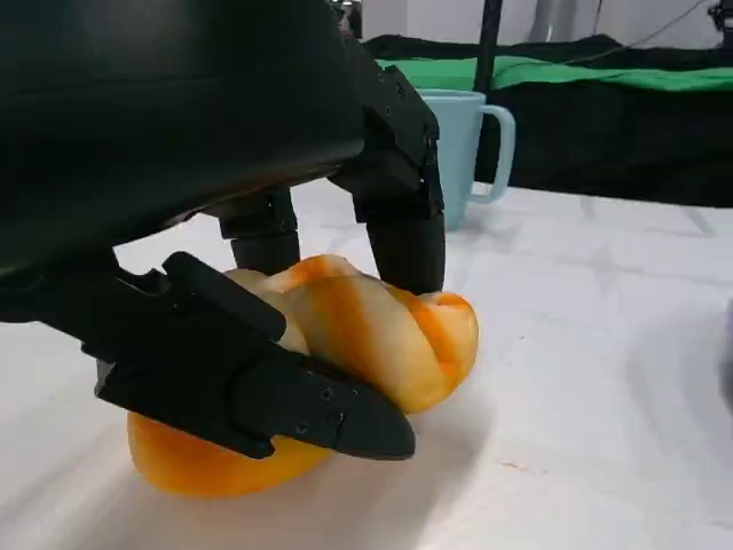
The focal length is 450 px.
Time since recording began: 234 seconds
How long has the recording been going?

234 seconds

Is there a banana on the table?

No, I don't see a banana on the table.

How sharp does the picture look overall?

Slightly soft and grainy

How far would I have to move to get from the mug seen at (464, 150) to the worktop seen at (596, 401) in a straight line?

Around 195mm.

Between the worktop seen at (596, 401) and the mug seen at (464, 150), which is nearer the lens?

I'd say the worktop.

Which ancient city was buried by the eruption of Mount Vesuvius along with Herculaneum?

Pompeii

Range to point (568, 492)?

About 146mm from the camera.

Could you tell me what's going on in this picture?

A black robotic hand is gripping a twisted, golden bread roll over a white table, with a light blue mug behind it.

